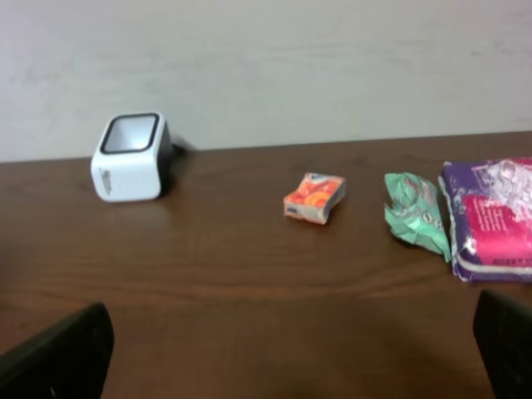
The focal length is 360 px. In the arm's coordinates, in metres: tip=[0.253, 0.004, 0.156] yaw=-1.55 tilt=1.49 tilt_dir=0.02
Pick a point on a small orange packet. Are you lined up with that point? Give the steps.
Small orange packet: at (308, 203)
Where the gripper would land if it went straight down: below the picture
Gap right in the picture: about 0.017 m
Gap up in the picture: about 0.281 m
Picture right, in the arm's axes = (cos(yaw), sin(yaw)) = (cos(-1.55), sin(-1.55)) = (0.021, -1.000)
Picture up, in the arm's axes = (-sin(yaw), cos(yaw)) = (1.000, 0.021)
Move = gap right * picture right + gap up * picture up = 0.017 * (0.021, -1.000) + 0.281 * (1.000, 0.021) = (0.281, -0.011) m
Goal = tip + move = (0.253, 0.004) + (0.281, -0.011) = (0.534, -0.007) m
Length of the move = sqrt(0.281^2 + (-0.011)^2) = 0.281 m
Lined up (within 0.02 m)? 0.281 >= 0.02, so no
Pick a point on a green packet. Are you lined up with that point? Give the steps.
Green packet: at (412, 216)
Where the gripper would land if it went straight down: below the picture
Gap right in the picture: about 0.117 m
Gap up in the picture: about 0.234 m
Picture right, in the arm's axes = (cos(yaw), sin(yaw)) = (cos(-1.55), sin(-1.55)) = (0.021, -1.000)
Picture up, in the arm's axes = (-sin(yaw), cos(yaw)) = (1.000, 0.021)
Move = gap right * picture right + gap up * picture up = 0.117 * (0.021, -1.000) + 0.234 * (1.000, 0.021) = (0.236, -0.112) m
Goal = tip + move = (0.253, 0.004) + (0.236, -0.112) = (0.489, -0.108) m
Length of the move = sqrt(0.236^2 + (-0.112)^2) = 0.261 m
Lined up (within 0.02 m)? 0.261 >= 0.02, so no
